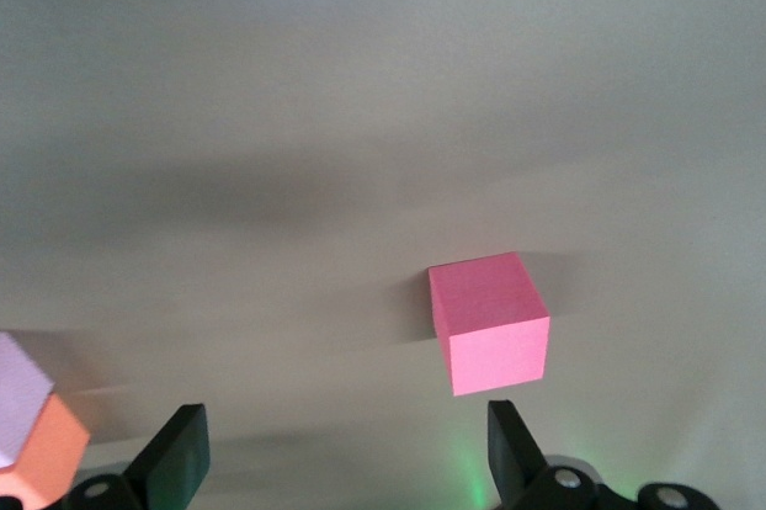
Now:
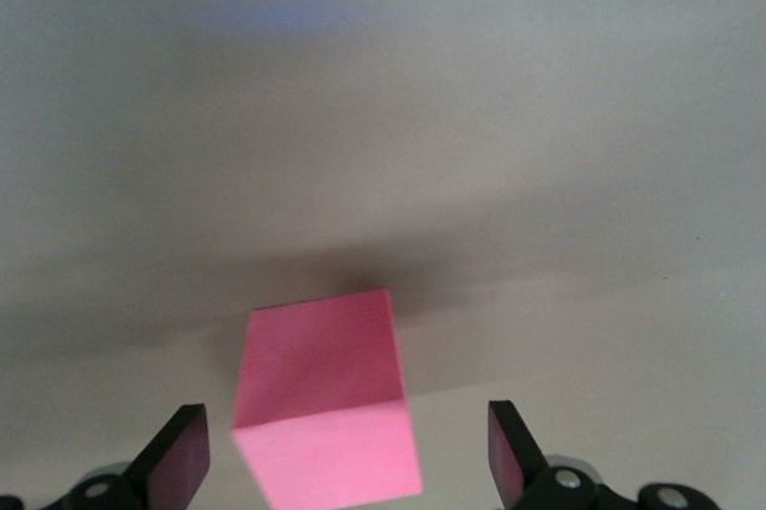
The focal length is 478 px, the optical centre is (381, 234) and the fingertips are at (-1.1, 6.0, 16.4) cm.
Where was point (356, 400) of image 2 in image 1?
[520, 318]
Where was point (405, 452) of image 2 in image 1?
[541, 350]
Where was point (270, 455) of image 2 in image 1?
[464, 352]
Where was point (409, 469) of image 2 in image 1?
[539, 362]
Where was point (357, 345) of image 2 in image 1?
[509, 287]
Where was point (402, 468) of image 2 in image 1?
[535, 361]
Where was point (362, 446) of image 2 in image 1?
[518, 346]
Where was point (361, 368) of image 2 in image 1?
[517, 299]
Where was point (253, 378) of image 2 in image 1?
[447, 308]
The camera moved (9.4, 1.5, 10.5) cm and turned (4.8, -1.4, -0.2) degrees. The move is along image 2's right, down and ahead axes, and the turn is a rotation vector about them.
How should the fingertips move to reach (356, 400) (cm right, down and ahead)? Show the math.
Match in image 1: (520, 318)
Lens distortion: small
Without the rotation = (520, 318) rotated by (-4.8, 1.4, 0.2) degrees = (535, 361)
Disparity in x = 535 - 356 = 179 px
Pixels from centre = 535 - 381 = 154 px
Depth = (focal length * move right - pixels from centre * move ahead) / disparity = (478 * 9.4 - 154 * 10.5) / 179 = (4493.2 - 1617) / 179 = 2876.2 / 179 = 16.1 cm
Right of the camera = (x - centre x) * depth / focal length = (356 - 381) * 16.1 / 478 = -0.8 cm
Down from the camera = (y - centre y) * depth / focal length = (400 - 234) * 16.1 / 478 = 5.6 cm
Offset = (right, down, depth) - fingertips = (-0.8, 5.6, 16.1) - (-1.1, 6.0, 16.4) = (0.3, -0.4, -0.3) cm
Is that point where the fingertips would close? yes
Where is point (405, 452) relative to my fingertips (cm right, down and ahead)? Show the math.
Match in image 1: (541, 350)
Lens distortion: small
Without the rotation = (541, 350) rotated by (-4.8, 1.4, 0.2) degrees = (558, 395)
Disparity in x = 558 - 405 = 153 px
Pixels from centre = 558 - 381 = 177 px
Depth = (focal length * move right - pixels from centre * move ahead) / disparity = (478 * 9.4 - 177 * 10.5) / 153 = (4493.2 - 1858.5) / 153 = 2634.7 / 153 = 17.2 cm
Right of the camera = (x - centre x) * depth / focal length = (405 - 381) * 17.2 / 478 = 0.9 cm
Down from the camera = (y - centre y) * depth / focal length = (452 - 234) * 17.2 / 478 = 7.8 cm
Offset = (right, down, depth) - fingertips = (0.9, 7.8, 17.2) - (-1.1, 6.0, 16.4) = (2.0, 1.8, 0.8) cm
Is that point where the fingertips would close? no
